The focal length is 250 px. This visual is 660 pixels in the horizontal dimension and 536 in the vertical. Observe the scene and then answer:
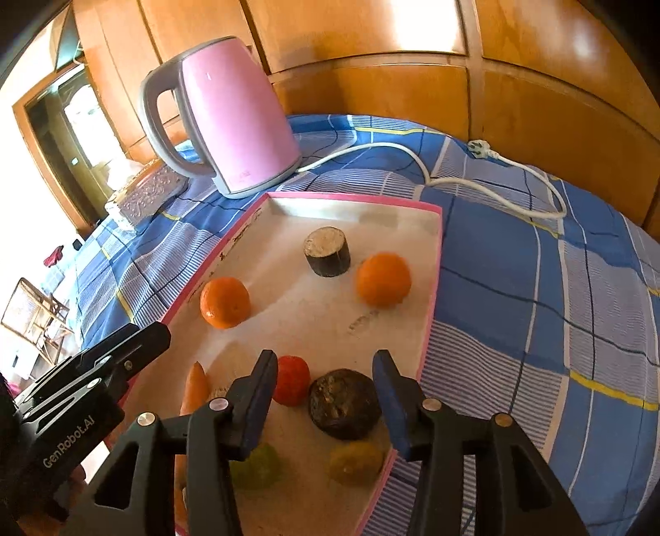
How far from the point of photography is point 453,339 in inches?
6.01

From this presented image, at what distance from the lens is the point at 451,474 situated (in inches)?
1.77

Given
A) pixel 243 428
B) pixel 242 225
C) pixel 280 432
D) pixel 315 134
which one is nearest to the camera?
pixel 243 428

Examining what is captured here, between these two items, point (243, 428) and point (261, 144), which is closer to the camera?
point (243, 428)

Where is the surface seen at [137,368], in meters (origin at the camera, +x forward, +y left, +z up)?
(0.100, 0.097, -0.042)

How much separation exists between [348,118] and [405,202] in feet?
0.855

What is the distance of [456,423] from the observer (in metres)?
0.064

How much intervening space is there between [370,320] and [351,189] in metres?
0.158

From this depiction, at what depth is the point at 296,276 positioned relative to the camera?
21.1 centimetres

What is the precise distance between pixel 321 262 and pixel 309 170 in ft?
0.674

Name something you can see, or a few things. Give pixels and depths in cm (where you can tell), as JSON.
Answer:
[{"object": "tray", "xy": [433, 264]}, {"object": "dark log-like stub", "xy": [327, 252], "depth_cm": 18.6}, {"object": "orange", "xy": [384, 279], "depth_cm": 15.7}]

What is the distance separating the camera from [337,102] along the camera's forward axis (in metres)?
0.359

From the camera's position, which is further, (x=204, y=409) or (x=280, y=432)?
(x=280, y=432)

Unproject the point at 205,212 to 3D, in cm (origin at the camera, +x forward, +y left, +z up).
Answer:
(34.0, 18.0, 11.4)

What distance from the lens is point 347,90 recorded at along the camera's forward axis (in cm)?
33.3

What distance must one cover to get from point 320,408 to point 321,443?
0.087 ft

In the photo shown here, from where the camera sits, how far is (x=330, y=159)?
0.335 m

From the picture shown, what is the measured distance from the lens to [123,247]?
15.22 inches
